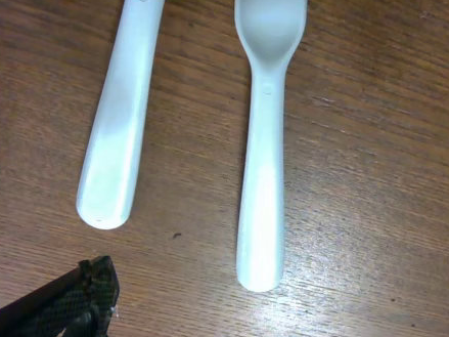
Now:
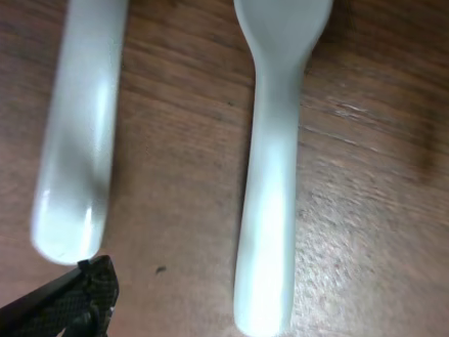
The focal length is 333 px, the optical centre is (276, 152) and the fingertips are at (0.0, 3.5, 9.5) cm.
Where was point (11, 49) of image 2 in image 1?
[69, 59]
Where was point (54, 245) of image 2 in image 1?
[93, 213]
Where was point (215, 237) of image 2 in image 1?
[220, 206]
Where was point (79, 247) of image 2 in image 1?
[112, 215]
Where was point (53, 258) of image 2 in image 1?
[91, 224]
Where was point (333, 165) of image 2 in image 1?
[312, 144]
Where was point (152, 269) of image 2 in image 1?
[170, 235]
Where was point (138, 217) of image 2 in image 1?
[160, 190]
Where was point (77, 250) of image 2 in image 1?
[111, 218]
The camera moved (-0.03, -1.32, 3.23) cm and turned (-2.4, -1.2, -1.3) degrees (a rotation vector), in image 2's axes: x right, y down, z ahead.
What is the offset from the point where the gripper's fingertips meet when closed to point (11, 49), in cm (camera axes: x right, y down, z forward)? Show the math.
Match in image 1: (69, 59)
Lens distortion: small
Corrected for the turn = (69, 59) rotated by (2.4, 1.2, 1.3) degrees = (78, 40)
Parallax in x = 78 − 11 = 67 px
Pixels from centre = 78 − 276 = -198 px
Depth = (focal length × move right − pixels from centre × move ahead) / parallax = (333 × (-0.03) − (-198) × 3.23) / 67 = (-9.99 − (-639.54)) / 67 = 629.55 / 67 = 9.4 cm
Right of the camera = (x − centre x) × depth / focal length = (11 − 276) × 9.4 / 333 = -7.5 cm
Down from the camera = (y − centre y) × depth / focal length = (49 − 152) × 9.4 / 333 = -2.9 cm
From the fingertips = (right, down, depth) − fingertips = (-7.5, -2.9, 9.4) − (0.0, 3.5, 9.5) = (-7.5, -6.4, -0.1) cm
Between the fingers? no
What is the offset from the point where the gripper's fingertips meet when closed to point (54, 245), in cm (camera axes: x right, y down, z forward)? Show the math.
Match in image 1: (93, 213)
Lens distortion: small
Corrected for the turn = (93, 213) rotated by (2.4, 1.2, 1.3) degrees = (102, 194)
Parallax in y = 194 − 245 = -51 px
Pixels from centre = 194 − 152 = 42 px
Depth = (focal length × move down − pixels from centre × move ahead) / parallax = (333 × (-1.32) − 42 × 3.23) / (-51) = (-439.56 − 135.66) / (-51) = -575.22 / (-51) = 11.3 cm
Right of the camera = (x − centre x) × depth / focal length = (54 − 276) × 11.3 / 333 = -7.5 cm
Down from the camera = (y − centre y) × depth / focal length = (245 − 152) × 11.3 / 333 = 3.2 cm
From the fingertips = (right, down, depth) − fingertips = (-7.5, 3.2, 11.3) − (0.0, 3.5, 9.5) = (-7.5, -0.3, 1.8) cm
Between the fingers? no
